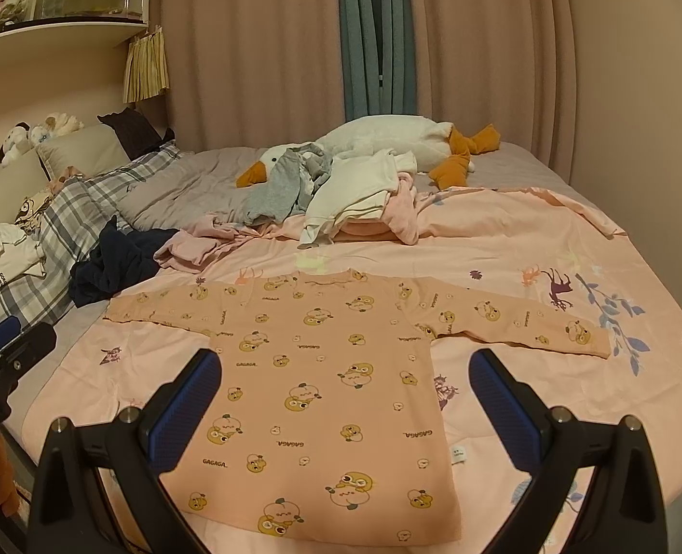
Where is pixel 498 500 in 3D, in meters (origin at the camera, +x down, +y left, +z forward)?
(0.242, -0.166, 0.214)

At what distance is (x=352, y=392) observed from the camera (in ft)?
1.204

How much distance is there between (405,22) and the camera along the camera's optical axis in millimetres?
968

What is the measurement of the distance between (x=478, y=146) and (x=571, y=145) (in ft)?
2.268

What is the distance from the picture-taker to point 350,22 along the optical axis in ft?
3.285

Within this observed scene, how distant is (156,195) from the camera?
869 mm

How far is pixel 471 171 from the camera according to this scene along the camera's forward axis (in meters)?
0.904

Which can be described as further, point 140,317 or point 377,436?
point 140,317

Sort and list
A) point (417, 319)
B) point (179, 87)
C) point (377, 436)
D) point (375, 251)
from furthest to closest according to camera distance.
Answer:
point (179, 87) → point (375, 251) → point (417, 319) → point (377, 436)

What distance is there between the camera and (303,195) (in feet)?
2.485

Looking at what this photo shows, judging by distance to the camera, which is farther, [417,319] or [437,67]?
[437,67]

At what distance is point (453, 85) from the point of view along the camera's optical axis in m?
1.119

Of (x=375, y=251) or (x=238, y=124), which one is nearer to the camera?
(x=375, y=251)

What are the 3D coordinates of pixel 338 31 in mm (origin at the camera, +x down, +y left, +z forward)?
(-1152, 20, 1035)

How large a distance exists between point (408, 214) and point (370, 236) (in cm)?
11.6

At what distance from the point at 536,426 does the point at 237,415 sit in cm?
36.9

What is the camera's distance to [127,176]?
919 mm

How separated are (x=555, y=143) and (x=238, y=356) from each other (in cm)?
173.9

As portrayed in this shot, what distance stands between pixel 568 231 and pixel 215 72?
1.689 meters

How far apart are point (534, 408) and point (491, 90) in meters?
1.547

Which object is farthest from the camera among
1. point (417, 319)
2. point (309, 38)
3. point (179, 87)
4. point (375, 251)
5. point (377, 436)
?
point (179, 87)

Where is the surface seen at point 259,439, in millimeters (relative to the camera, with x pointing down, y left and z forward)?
(199, 101, 315)

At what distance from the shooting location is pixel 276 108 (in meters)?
1.311
